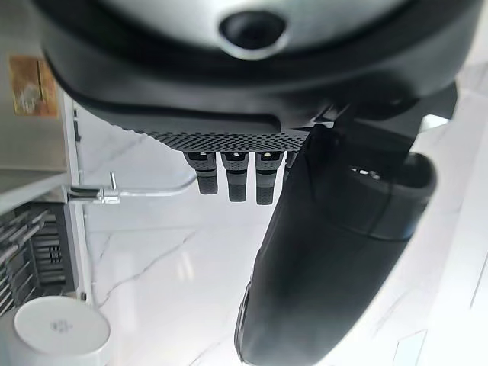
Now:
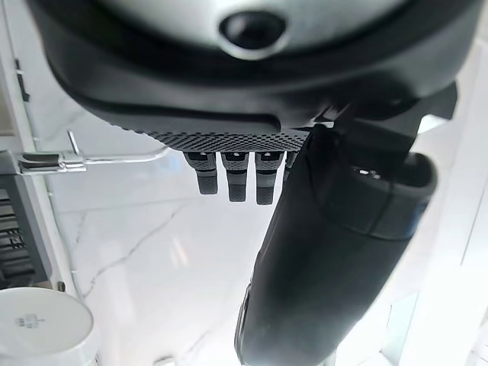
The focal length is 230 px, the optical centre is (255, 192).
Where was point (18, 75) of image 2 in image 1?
[74, 121]
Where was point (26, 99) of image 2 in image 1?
[78, 140]
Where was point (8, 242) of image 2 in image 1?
[48, 256]
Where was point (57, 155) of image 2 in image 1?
[98, 190]
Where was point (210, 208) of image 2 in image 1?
[217, 236]
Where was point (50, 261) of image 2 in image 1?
[79, 274]
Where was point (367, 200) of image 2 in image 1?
on the gripper
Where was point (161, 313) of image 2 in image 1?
[163, 330]
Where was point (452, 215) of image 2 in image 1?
[458, 261]
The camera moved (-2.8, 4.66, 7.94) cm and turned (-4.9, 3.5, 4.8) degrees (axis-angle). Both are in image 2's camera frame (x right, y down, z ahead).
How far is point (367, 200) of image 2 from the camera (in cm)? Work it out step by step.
Same point in image 1: it moves with the camera, so can't triangulate
Estimated depth ≈ 5.6 cm
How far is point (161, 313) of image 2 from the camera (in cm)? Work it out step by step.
Same point in image 1: (163, 330)
Lens distortion: small
Without the rotation = (163, 330) rotated by (4.9, -3.5, -4.8) degrees = (162, 315)
Parallax in y = 315 - 313 = 2 px, too small to triangulate
Estimated depth ≈ 75.3 cm
